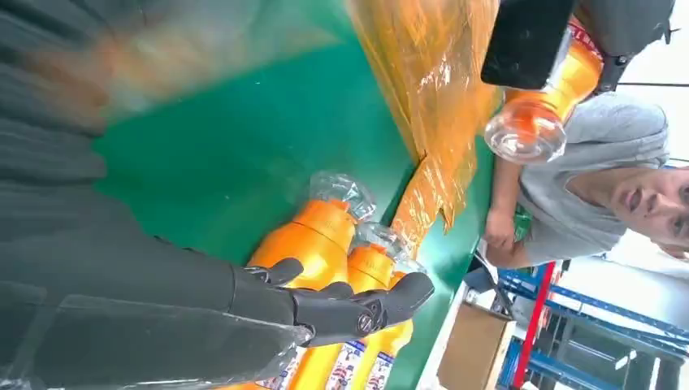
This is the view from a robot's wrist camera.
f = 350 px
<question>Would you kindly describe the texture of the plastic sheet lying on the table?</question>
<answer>Shiny, crinkled and see-through</answer>
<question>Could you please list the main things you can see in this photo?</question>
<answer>I can see several bottles, a plastic sheet, a table, black gripper fingers, a person, a cardboard box and metal shelving.</answer>
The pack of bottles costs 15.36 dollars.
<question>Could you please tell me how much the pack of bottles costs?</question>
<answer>The pack of bottles costs 15.36 dollars.</answer>
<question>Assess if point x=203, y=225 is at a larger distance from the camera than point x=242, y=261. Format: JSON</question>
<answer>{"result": false}</answer>
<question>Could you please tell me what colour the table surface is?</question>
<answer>The table surface is green.</answer>
